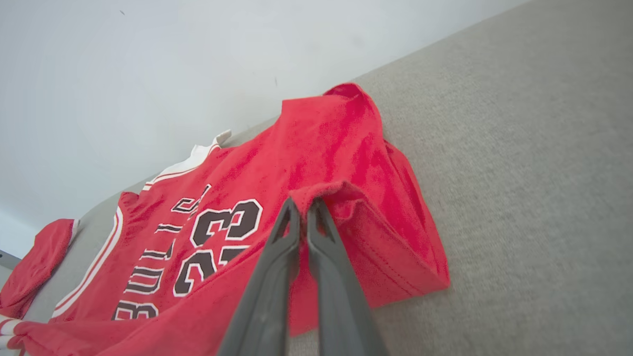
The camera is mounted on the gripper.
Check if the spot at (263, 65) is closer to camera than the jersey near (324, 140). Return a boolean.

false

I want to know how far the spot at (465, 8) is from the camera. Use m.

approx. 0.465 meters

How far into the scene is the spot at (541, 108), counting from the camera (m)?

approx. 0.192 meters

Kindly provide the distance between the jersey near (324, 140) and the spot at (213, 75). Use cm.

approx. 42.9 centimeters

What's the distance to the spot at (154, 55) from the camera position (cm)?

approx. 53.0 centimeters

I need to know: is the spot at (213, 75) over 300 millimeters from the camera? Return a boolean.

true

